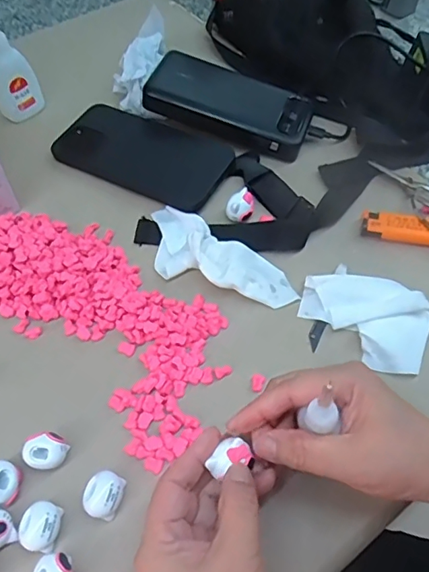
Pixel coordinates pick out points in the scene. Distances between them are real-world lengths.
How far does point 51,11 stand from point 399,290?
558 mm

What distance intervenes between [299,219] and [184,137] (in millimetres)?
136

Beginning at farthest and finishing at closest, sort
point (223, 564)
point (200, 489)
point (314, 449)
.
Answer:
point (200, 489)
point (314, 449)
point (223, 564)

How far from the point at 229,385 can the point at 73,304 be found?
0.434 ft

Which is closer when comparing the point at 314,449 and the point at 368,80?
the point at 314,449

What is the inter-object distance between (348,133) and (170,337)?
0.28 m

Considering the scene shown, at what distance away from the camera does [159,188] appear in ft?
1.45

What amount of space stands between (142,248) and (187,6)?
1.313 feet

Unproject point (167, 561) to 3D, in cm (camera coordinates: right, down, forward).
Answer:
(-2.3, 13.2, 23.5)

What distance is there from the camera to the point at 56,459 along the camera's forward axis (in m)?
0.30

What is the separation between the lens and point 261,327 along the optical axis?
0.37 meters

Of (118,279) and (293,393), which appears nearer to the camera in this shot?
(293,393)

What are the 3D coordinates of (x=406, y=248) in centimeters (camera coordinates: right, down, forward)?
(15.7, -3.1, 41.3)

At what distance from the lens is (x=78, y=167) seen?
467mm

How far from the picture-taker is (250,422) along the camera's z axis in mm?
280

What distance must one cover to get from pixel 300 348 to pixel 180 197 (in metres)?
0.17

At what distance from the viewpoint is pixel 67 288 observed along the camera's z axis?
1.243 feet

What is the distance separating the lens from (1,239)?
0.39 meters

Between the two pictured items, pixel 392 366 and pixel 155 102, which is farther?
pixel 155 102

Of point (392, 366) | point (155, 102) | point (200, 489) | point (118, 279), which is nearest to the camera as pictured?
point (200, 489)

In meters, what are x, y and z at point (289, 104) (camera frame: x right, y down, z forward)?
(0.070, -0.171, 0.478)

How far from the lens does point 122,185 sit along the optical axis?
0.45m

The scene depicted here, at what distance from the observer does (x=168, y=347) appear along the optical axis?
14.00 inches
